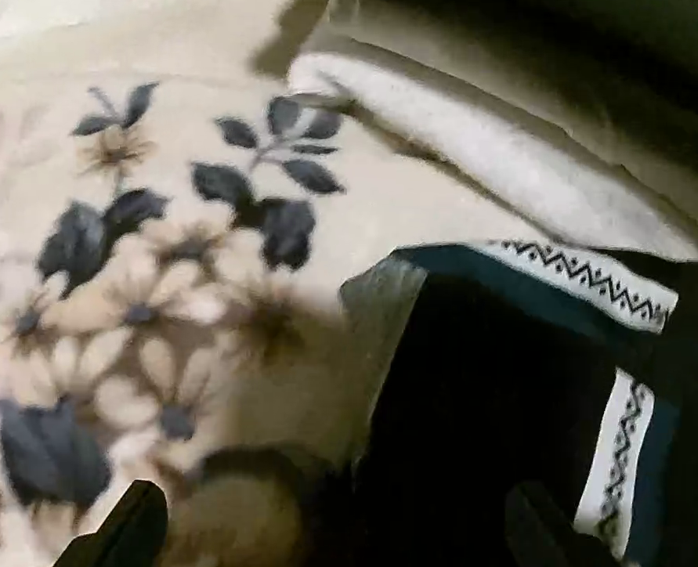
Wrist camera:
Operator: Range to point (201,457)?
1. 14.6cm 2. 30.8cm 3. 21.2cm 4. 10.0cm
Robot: 1
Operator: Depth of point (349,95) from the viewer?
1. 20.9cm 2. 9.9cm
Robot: 1
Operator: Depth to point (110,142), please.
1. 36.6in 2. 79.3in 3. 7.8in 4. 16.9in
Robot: 3
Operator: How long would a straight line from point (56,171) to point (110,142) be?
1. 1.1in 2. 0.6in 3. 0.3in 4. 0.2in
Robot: 1
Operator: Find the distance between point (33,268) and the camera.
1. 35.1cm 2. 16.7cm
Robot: 2
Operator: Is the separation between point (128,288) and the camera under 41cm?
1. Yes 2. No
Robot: 1
